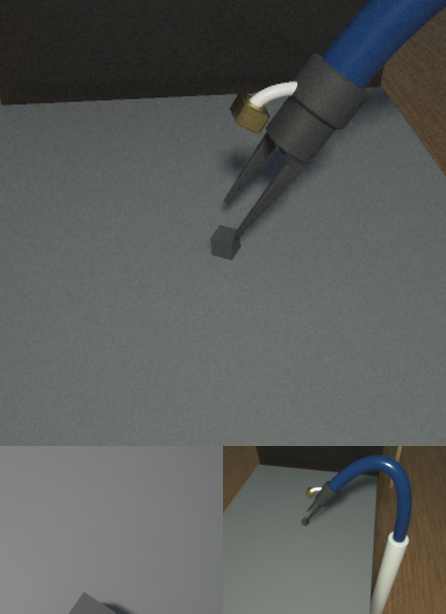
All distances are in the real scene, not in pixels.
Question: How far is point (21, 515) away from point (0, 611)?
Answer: roughly 10.2 centimetres

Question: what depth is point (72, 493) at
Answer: roughly 23.1 centimetres

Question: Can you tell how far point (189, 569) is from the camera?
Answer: roughly 18.1 centimetres

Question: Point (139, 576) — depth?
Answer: roughly 17.4 centimetres

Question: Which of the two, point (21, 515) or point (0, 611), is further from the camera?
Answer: point (21, 515)

